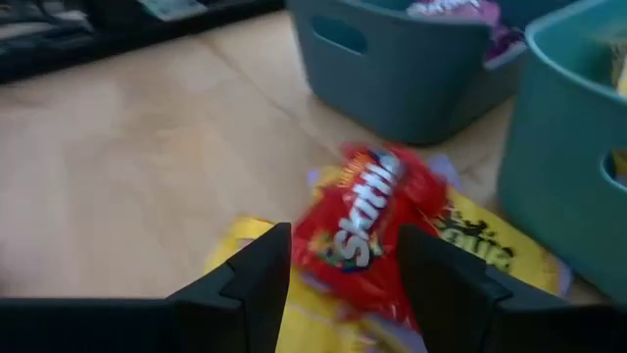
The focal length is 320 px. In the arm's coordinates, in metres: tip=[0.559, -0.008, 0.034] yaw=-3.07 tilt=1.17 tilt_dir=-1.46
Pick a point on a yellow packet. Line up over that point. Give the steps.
Yellow packet: pixel (314, 333)
Spot straight below the gripper: (345, 239)
Gap right in the picture ≈ -0.014 m
Gap up in the picture ≈ -0.023 m
Picture right, in the arm's axes = (cos(yaw), sin(yaw)) = (cos(-3.07), sin(-3.07)) = (-0.997, -0.072)
Picture up, in the arm's axes = (-sin(yaw), cos(yaw)) = (0.072, -0.997)
Move = gap right * picture right + gap up * picture up = -0.014 * (-0.997, -0.072) + (-0.023) * (0.072, -0.997) = (0.012, 0.024) m
New position = tip + move = (0.559, -0.008) + (0.012, 0.024) = (0.571, 0.016) m
Distance to move = sqrt(0.012^2 + 0.024^2) = 0.027 m
Lined up before moving (within 0.02 m)? 0.027 >= 0.02, so no
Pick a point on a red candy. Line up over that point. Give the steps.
Red candy: pixel (386, 195)
Spot straight below the gripper: (345, 239)
Gap right in the picture ≈ 0.017 m
Gap up in the picture ≈ 0.019 m
Picture right, in the arm's axes = (cos(yaw), sin(yaw)) = (cos(-3.07), sin(-3.07)) = (-0.997, -0.072)
Picture up, in the arm's axes = (-sin(yaw), cos(yaw)) = (0.072, -0.997)
Move = gap right * picture right + gap up * picture up = 0.017 * (-0.997, -0.072) + 0.019 * (0.072, -0.997) = (-0.016, -0.020) m
New position = tip + move = (0.559, -0.008) + (-0.016, -0.020) = (0.543, -0.028) m
Distance to move = sqrt((-0.016)^2 + (-0.020)^2) = 0.026 m
Lined up before moving (within 0.02 m)? 0.026 >= 0.02, so no
